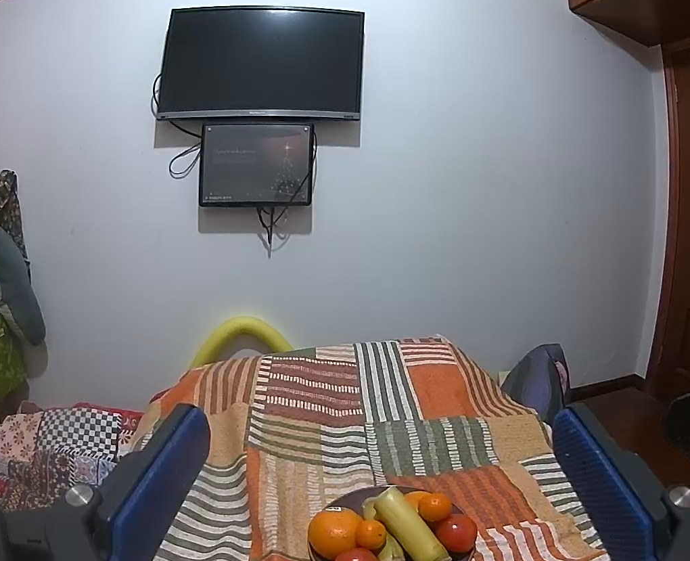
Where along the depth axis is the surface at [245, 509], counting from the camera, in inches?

18.6

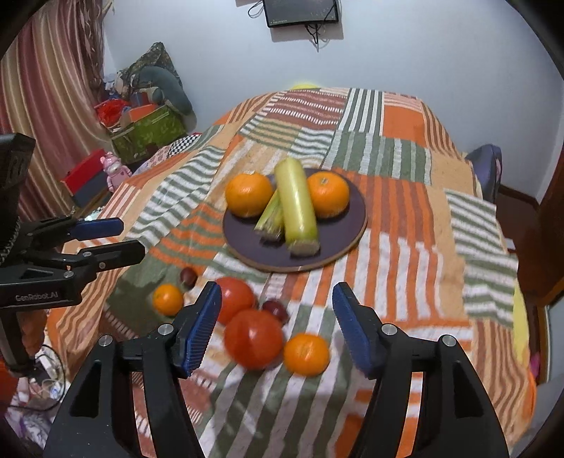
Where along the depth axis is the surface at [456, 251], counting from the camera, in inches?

7.9

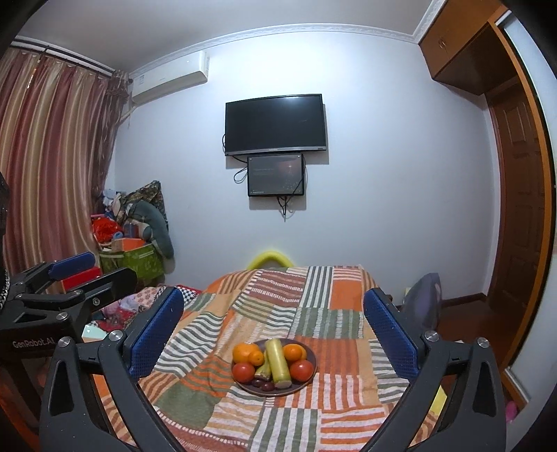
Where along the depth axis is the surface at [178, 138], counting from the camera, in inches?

62.0

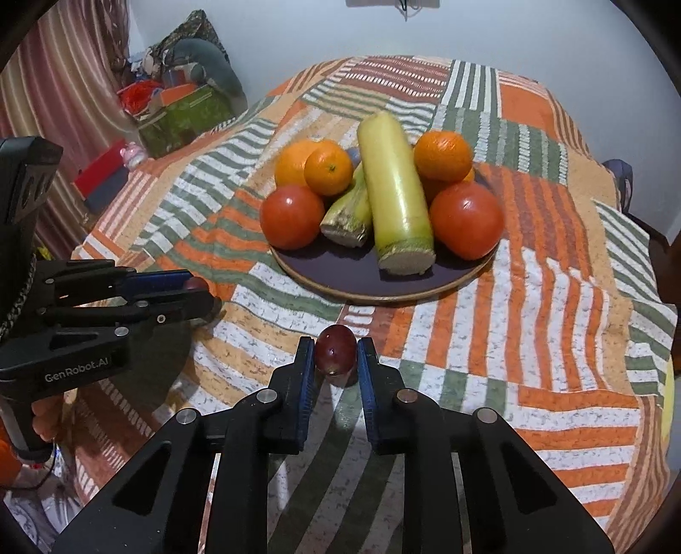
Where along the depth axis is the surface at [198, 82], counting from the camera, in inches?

39.6

